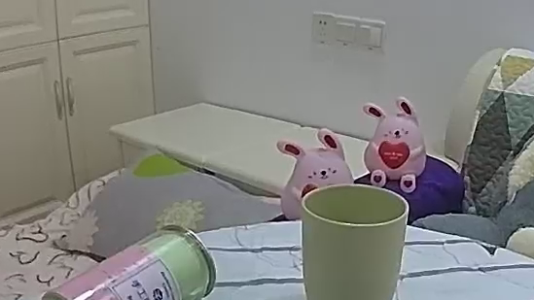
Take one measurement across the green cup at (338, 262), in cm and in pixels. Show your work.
Real size ≈ 7.2 cm
Endpoints: (303, 262), (401, 262)
Size in the image = 401 - 303 = 98 px
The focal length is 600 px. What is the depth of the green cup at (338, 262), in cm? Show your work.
Depth = focal length * real size / size in the image = 600 * 7.2 / 98 = 44.1 cm
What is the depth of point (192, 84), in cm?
211.9
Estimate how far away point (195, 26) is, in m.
2.030
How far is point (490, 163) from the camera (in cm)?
116.7
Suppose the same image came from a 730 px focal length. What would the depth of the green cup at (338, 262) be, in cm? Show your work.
Depth = focal length * real size / size in the image = 730 * 7.2 / 98 = 53.6 cm
